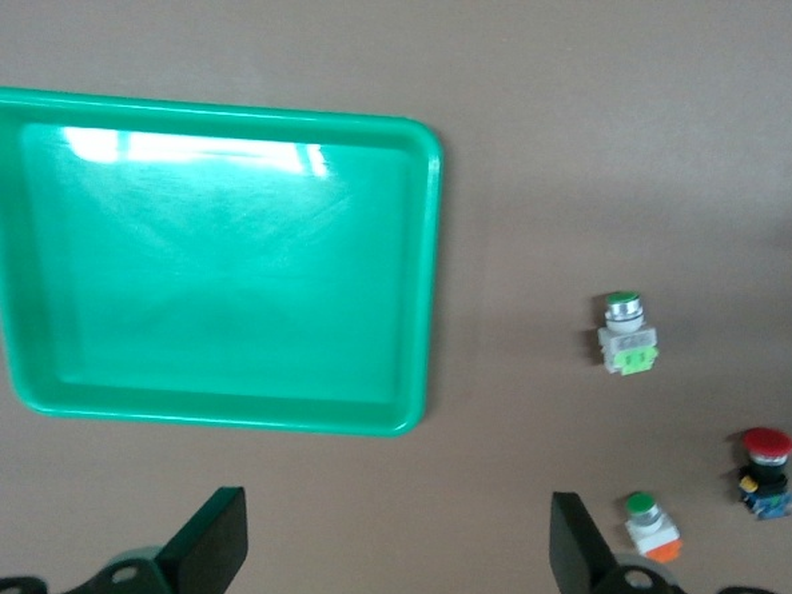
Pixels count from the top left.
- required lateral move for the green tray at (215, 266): Left.
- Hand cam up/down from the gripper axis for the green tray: Up.
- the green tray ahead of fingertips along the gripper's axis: 10.2 inches.
